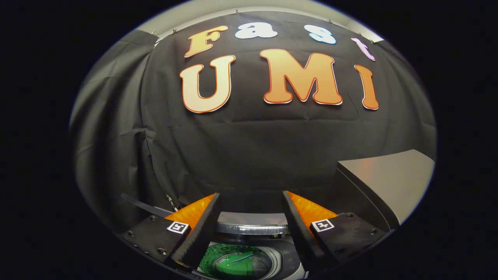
- depth at the black cloth wall at (249,148): 54.5 centimeters
- distance from pixel (169,169) to the black cloth wall at (249,148): 50.3 centimeters
- pixel (300,203)-to-pixel (169,169) depth gap: 51.3 centimeters
